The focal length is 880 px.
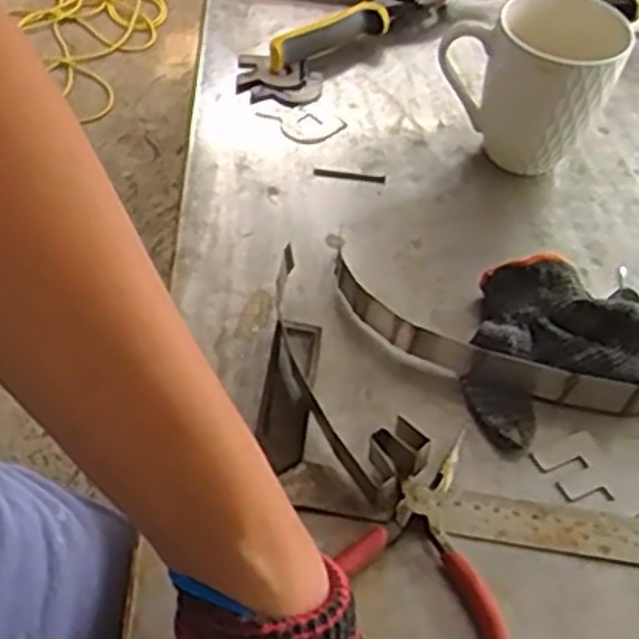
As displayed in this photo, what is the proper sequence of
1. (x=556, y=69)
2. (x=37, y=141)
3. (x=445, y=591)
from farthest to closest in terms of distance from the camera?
(x=556, y=69) > (x=445, y=591) > (x=37, y=141)

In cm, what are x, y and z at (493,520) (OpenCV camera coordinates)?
(9.0, 10.3, 45.9)

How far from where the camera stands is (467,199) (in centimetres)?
61.4

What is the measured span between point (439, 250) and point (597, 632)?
24.9cm

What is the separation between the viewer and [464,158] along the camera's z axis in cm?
63.7

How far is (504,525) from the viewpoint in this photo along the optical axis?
0.458 meters

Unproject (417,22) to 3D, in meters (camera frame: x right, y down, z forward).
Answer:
(0.085, -0.258, 0.765)

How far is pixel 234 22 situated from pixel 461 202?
0.257m

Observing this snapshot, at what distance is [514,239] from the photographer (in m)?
0.587

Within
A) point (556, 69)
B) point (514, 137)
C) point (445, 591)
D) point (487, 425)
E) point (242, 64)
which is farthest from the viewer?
point (242, 64)

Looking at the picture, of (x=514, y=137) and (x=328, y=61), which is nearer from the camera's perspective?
(x=514, y=137)

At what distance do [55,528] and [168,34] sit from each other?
175.6cm

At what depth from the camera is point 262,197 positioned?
0.604m

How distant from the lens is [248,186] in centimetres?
60.9

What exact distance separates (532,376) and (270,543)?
9.84 inches

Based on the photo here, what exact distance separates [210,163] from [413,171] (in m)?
0.144

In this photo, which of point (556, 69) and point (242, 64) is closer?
point (556, 69)

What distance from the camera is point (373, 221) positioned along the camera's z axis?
0.583 m

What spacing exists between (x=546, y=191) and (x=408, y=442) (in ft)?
0.857

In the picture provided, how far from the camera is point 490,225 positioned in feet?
1.953

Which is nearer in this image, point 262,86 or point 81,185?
point 81,185

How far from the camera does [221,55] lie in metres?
0.683

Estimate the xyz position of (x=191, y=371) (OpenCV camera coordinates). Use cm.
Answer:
(-4.5, 1.8, 30.5)
